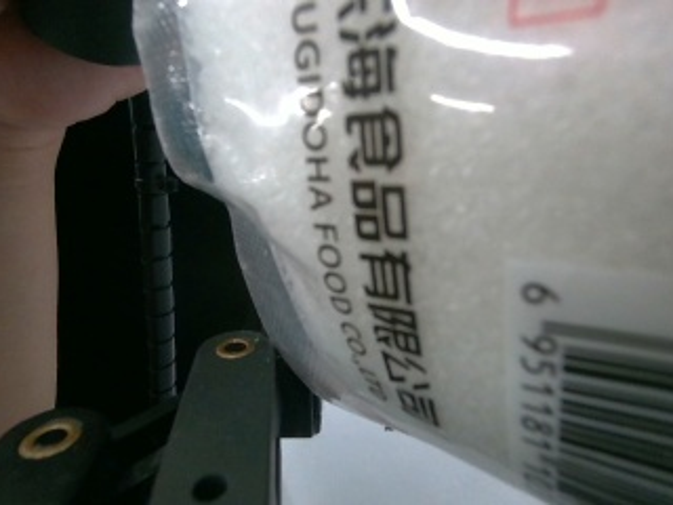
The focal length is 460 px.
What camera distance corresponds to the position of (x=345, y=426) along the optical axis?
0.298 metres

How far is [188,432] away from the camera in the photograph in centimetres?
6.6

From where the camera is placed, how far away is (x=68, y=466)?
0.064 m

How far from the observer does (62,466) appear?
64 millimetres

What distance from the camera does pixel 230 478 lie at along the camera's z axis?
2.34 inches

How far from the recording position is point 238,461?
62 mm

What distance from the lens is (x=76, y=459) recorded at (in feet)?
0.215
